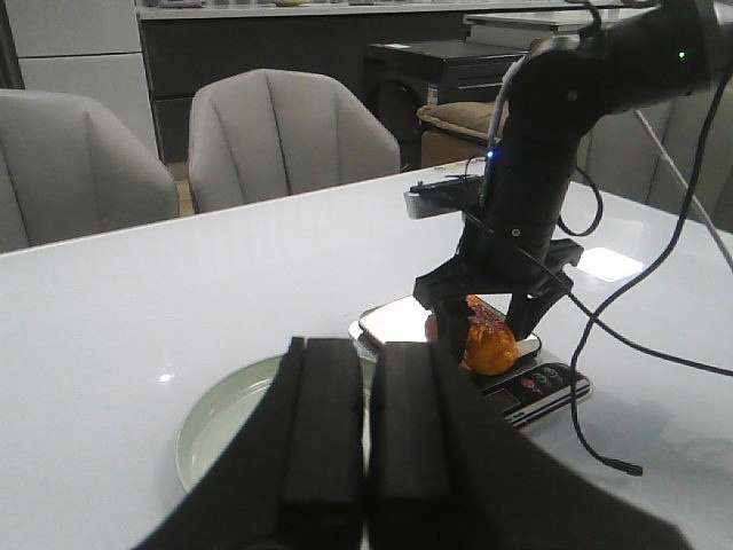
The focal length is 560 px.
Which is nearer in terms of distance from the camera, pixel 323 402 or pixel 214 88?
pixel 323 402

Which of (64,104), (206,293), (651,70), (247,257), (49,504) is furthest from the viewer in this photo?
(64,104)

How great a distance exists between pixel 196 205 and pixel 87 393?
64.3 cm

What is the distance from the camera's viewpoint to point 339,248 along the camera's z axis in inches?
31.74

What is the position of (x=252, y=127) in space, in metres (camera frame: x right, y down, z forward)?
(-0.253, -0.268, 1.239)

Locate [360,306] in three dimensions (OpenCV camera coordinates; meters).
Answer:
(-0.008, 0.067, 0.661)

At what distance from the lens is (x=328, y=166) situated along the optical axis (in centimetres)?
131.7

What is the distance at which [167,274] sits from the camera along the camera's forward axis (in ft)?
2.415

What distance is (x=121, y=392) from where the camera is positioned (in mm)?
525

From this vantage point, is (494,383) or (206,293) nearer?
(494,383)

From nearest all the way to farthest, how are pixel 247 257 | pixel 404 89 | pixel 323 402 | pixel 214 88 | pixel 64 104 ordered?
pixel 323 402 < pixel 247 257 < pixel 64 104 < pixel 214 88 < pixel 404 89

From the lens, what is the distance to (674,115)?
1.182 metres

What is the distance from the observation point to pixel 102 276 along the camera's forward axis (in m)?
0.730

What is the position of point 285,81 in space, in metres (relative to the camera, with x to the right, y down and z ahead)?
(-0.187, -0.384, 1.289)

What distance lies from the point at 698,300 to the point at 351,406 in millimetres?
704

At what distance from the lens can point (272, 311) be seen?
65.2 centimetres

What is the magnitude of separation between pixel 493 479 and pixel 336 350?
0.142ft

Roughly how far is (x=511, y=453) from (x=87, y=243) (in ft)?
2.808

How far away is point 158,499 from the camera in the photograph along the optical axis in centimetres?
41.3

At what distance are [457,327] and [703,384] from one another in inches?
10.39

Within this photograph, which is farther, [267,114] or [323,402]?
[267,114]

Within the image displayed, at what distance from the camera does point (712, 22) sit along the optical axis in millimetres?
318

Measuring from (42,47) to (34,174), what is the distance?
223.8cm
